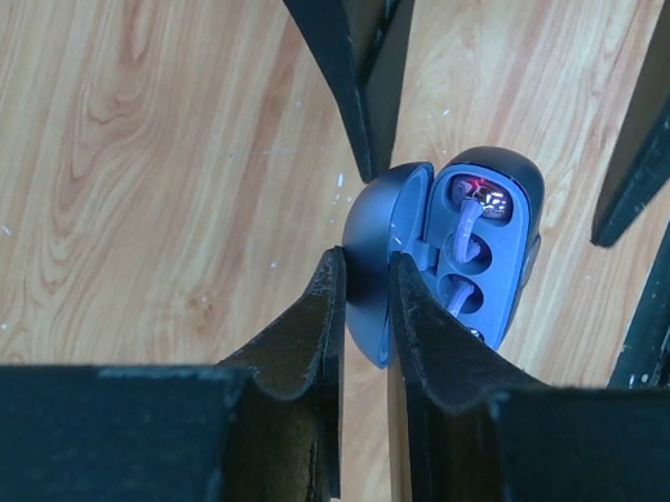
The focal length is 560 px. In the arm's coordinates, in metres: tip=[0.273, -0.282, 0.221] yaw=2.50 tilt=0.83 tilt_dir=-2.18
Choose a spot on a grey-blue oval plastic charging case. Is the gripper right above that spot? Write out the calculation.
Grey-blue oval plastic charging case: at (404, 212)
Where the gripper would land: (370, 262)
Offset right in the picture ≈ 0.009 m
Offset up in the picture ≈ 0.015 m
Picture right, in the arm's axes = (cos(yaw), sin(yaw)) = (cos(2.50), sin(2.50)) = (-0.801, 0.598)
Picture up, in the arm's axes = (-sin(yaw), cos(yaw)) = (-0.598, -0.801)
Move = offset right * picture right + offset up * picture up = 0.009 * (-0.801, 0.598) + 0.015 * (-0.598, -0.801) = (-0.016, -0.007) m
Target = tip + move = (0.273, -0.282) + (-0.016, -0.007) = (0.257, -0.289) m
Length of the move = sqrt((-0.016)^2 + (-0.007)^2) = 0.017 m
Lined up (within 0.02 m)? 0.017 < 0.02, so yes
